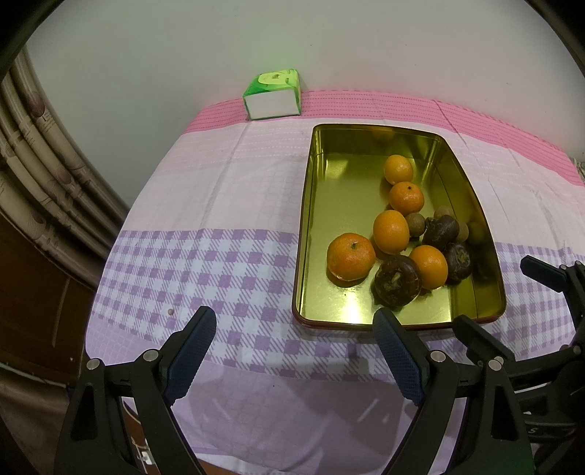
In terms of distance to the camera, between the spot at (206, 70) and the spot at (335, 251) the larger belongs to the spot at (206, 70).
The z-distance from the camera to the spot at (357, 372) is 15.7 cm.
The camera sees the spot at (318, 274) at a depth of 20.2 cm.
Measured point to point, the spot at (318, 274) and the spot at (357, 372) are 9.4 cm apart.
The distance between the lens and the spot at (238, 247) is 22.8 cm.
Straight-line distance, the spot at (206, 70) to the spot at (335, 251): 51.9 cm.
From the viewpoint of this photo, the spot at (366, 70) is 35.2 cm away.
